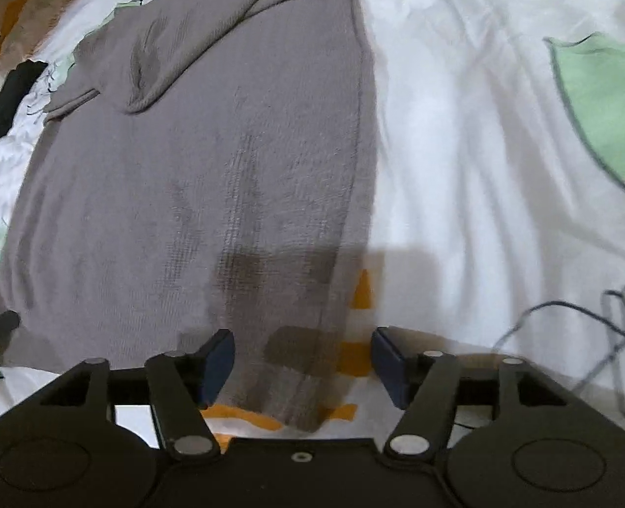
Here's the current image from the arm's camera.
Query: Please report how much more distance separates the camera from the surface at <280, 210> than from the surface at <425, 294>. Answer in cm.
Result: 3.6cm
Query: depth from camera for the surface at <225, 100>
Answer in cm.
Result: 23.4cm
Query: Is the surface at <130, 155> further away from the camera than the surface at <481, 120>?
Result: yes
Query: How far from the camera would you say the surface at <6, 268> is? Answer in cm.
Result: 27.7cm
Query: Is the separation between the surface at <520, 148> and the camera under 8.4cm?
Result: no
